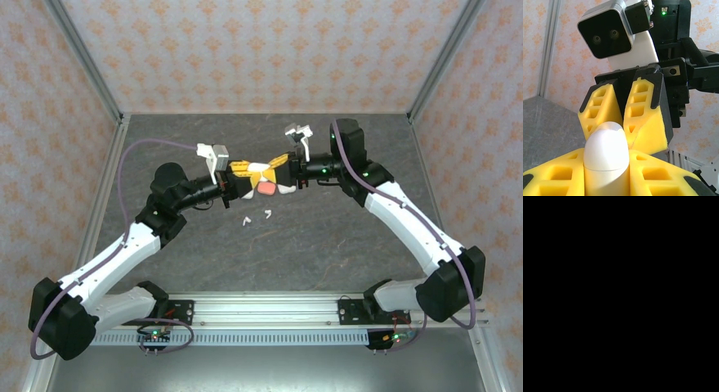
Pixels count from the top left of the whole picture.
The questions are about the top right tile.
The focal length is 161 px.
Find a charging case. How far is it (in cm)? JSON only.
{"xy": [606, 159], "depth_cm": 6.8}
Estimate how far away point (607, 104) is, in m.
0.136
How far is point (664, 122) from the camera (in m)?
0.111
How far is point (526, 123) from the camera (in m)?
0.622
